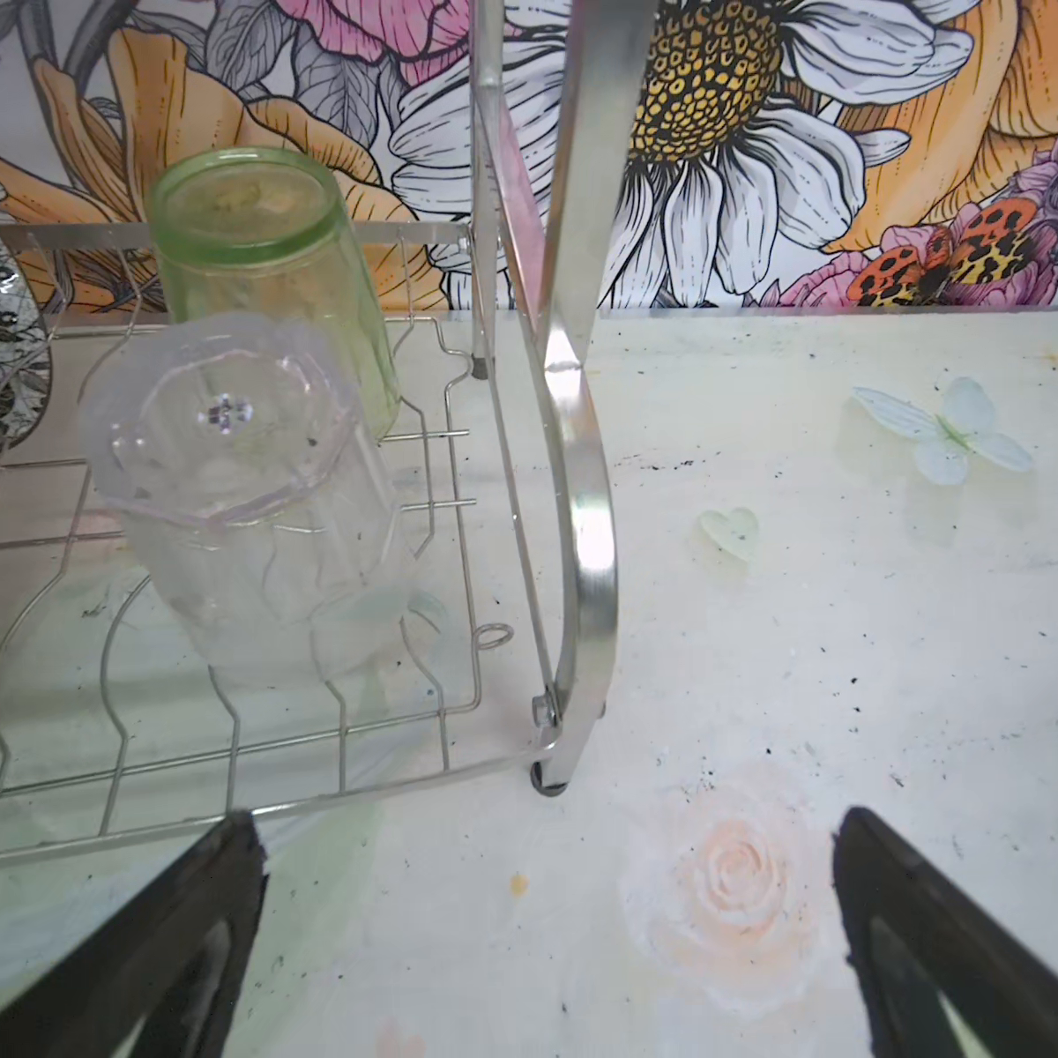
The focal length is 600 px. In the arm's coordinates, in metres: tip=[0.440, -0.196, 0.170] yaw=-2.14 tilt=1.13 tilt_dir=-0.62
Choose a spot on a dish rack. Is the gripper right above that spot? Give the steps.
Dish rack: pixel (557, 258)
Spot straight below the gripper: (496, 938)
Offset right in the picture ≈ -0.001 m
Offset up in the picture ≈ 0.109 m
Picture right, in the arm's axes = (cos(yaw), sin(yaw)) = (cos(-2.14), sin(-2.14)) = (-0.539, -0.842)
Picture up, in the arm's axes = (-sin(yaw), cos(yaw)) = (0.842, -0.539)
Move = offset right × picture right + offset up × picture up = -0.001 × (-0.539, -0.842) + 0.109 × (0.842, -0.539) = (0.092, -0.058) m
Target = tip + move = (0.440, -0.196) + (0.092, -0.058) = (0.532, -0.254) m
Distance to move = √(0.092² + (-0.058)²) = 0.109 m
Lined up (within 0.02 m)? 0.109 ≥ 0.02, so no
